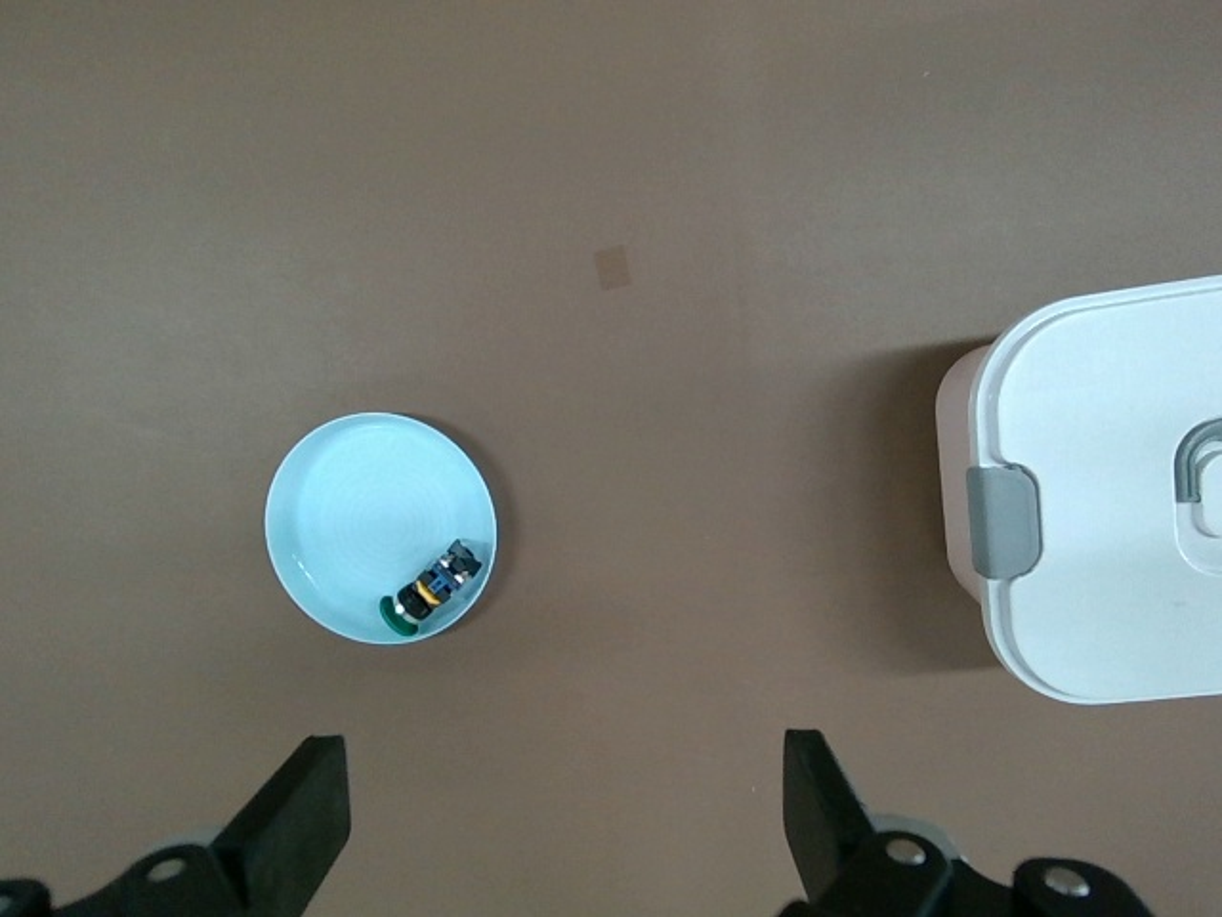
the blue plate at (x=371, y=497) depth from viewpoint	0.59 meters
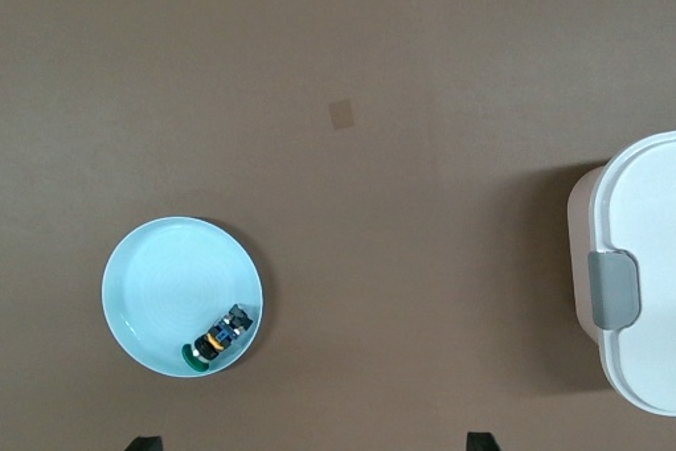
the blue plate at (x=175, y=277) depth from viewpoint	0.59 meters
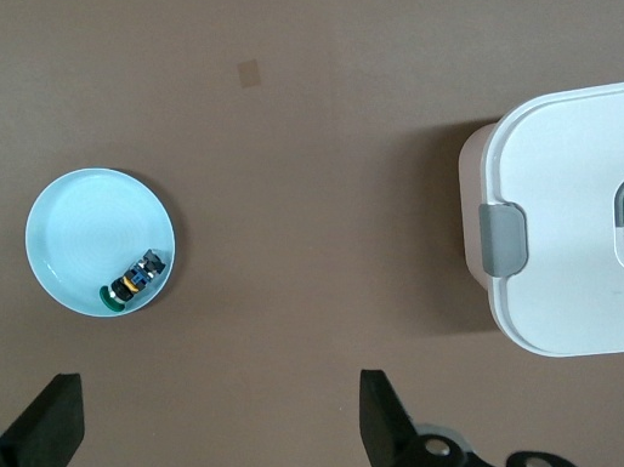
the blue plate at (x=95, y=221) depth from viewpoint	0.58 meters
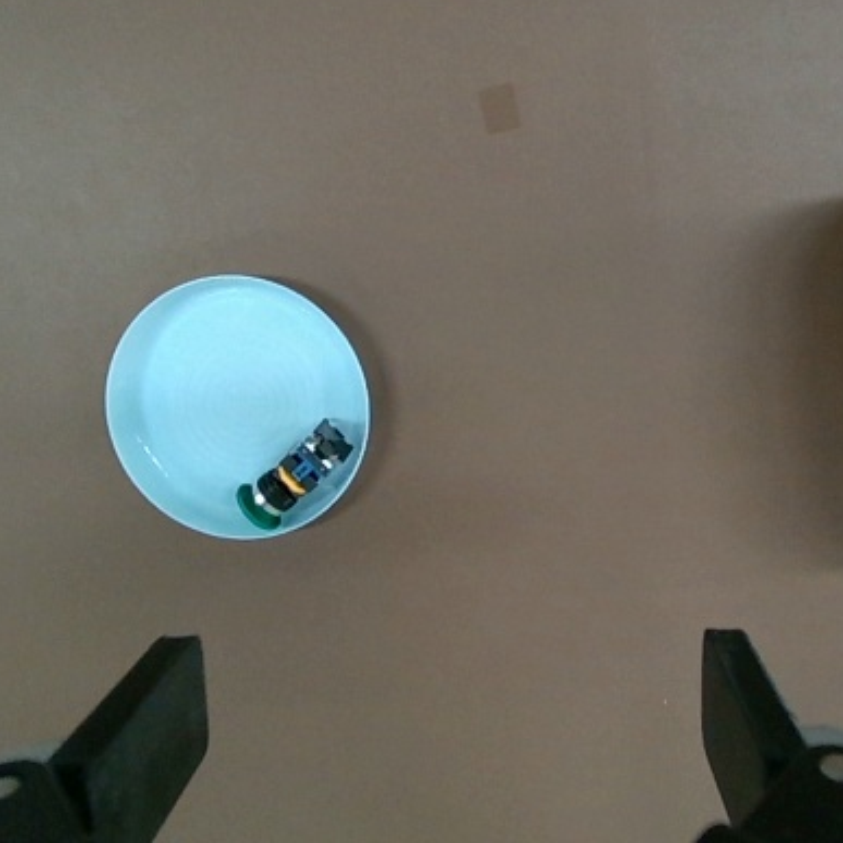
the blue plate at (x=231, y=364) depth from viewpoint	0.59 meters
